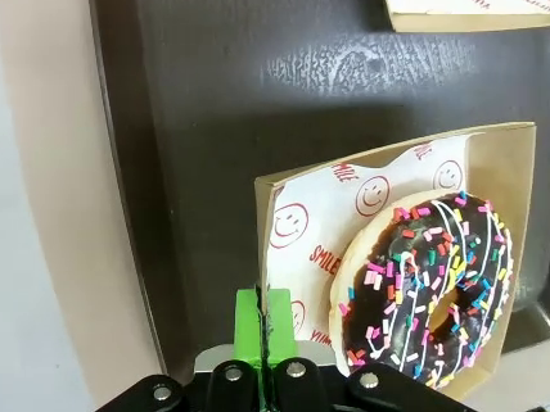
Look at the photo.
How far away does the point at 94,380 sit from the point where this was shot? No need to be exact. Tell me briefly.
Depth: 301 mm.
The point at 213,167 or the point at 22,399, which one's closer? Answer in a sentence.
The point at 213,167 is nearer the lens.
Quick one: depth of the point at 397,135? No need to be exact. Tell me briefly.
Approximately 254 mm.
